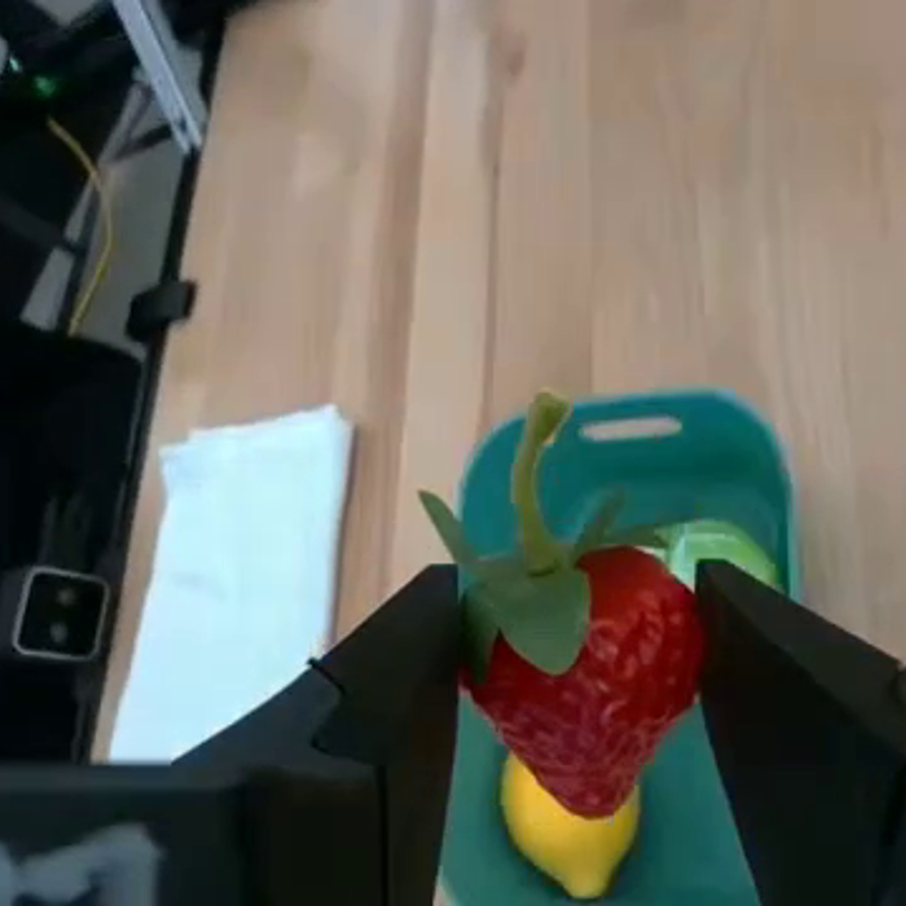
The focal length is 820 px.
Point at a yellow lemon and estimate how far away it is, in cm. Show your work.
Pixel: (570, 844)
Edges: (505, 817), (627, 847)
Apparent span = √((627 − 505)² + (847 − 817)²) = 126 px
Physical span ≈ 3.7 cm
Depth = focal length × physical span / apparent span = 820 × 3.7 / 126 = 24.1 cm
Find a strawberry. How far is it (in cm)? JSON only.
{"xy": [585, 640], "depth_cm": 9.1}
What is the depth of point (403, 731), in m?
0.07
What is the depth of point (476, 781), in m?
0.26
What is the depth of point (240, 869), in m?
0.04
